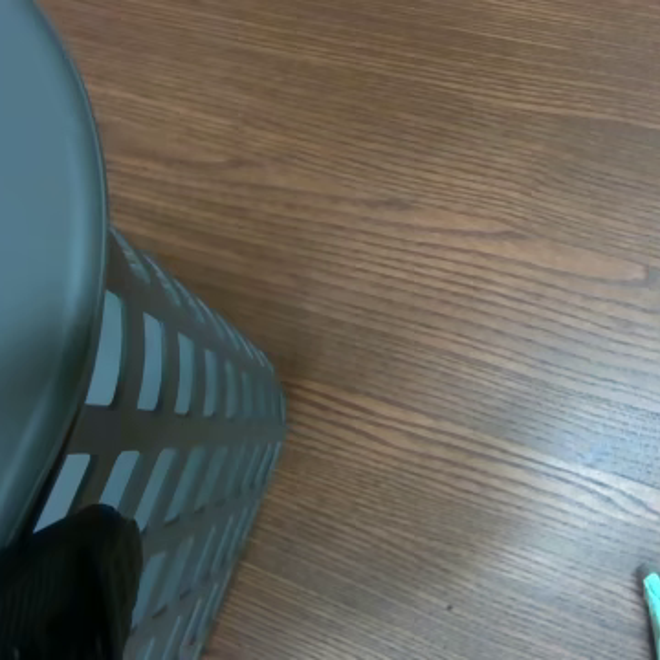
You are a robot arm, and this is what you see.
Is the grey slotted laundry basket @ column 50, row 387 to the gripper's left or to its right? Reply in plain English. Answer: The answer is left.
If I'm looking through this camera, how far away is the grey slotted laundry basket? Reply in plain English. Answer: The depth is 8.2 cm.
